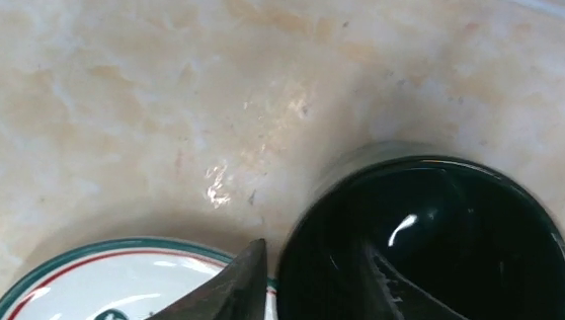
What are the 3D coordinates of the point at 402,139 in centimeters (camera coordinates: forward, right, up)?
(20.0, 5.6, 1.0)

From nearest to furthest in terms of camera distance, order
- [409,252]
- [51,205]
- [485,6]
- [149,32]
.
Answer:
[409,252] → [485,6] → [149,32] → [51,205]

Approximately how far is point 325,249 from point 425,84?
0.323 feet

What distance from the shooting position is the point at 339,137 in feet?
0.67

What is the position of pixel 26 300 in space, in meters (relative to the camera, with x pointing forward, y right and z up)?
(0.216, -0.122, -0.067)

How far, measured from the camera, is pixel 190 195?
0.717 feet

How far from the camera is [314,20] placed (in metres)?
0.20

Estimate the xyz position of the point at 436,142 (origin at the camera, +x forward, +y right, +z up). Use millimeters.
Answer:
(198, 72, 8)

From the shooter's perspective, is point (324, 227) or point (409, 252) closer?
point (324, 227)

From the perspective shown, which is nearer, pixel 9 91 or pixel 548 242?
pixel 548 242

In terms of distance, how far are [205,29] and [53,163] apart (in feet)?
0.33

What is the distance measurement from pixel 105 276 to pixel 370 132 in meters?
0.14

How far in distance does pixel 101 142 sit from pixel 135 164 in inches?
0.75

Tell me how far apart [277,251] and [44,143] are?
0.13m

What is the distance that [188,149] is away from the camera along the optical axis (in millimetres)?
215

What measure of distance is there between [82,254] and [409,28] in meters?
0.18

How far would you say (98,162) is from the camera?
0.22 m

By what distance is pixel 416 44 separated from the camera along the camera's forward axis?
19.3 cm

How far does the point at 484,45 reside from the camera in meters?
0.19

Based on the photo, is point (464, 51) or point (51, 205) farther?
point (51, 205)

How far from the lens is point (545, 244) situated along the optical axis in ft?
0.39

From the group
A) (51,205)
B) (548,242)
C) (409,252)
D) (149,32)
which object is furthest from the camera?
(51,205)

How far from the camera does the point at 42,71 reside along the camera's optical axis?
0.719 feet
